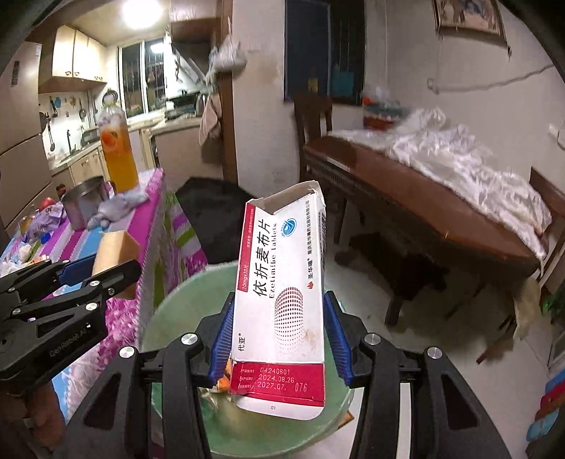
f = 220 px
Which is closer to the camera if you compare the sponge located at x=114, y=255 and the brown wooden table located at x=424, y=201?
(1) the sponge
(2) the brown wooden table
(1) the sponge
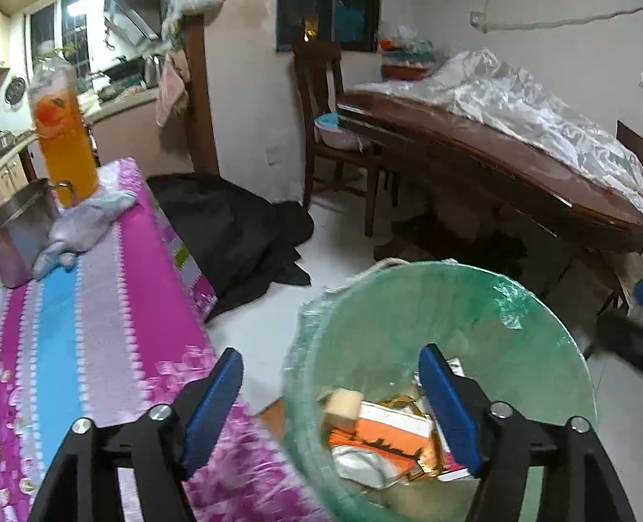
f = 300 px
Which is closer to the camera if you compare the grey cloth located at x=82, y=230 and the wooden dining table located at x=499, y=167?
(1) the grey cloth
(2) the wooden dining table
(1) the grey cloth
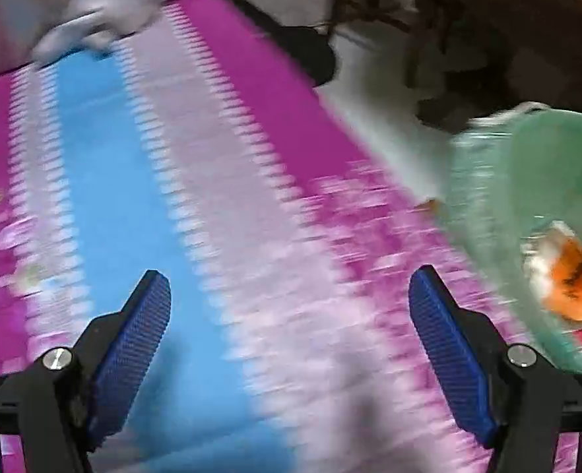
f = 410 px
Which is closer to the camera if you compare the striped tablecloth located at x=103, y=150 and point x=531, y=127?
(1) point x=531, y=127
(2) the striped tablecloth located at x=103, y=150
(2) the striped tablecloth located at x=103, y=150
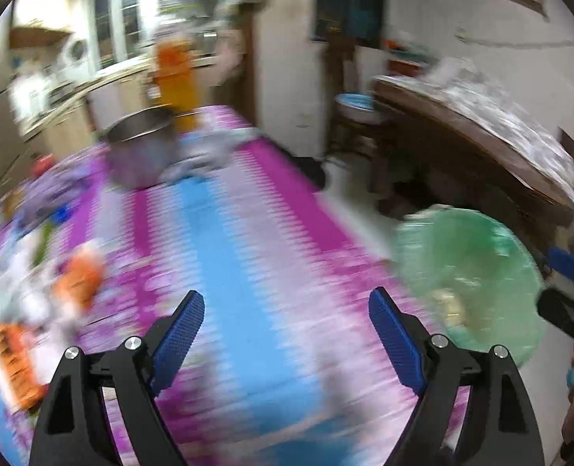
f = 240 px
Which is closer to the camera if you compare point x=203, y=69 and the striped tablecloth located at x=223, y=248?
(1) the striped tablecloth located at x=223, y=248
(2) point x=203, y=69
(1) the striped tablecloth located at x=223, y=248
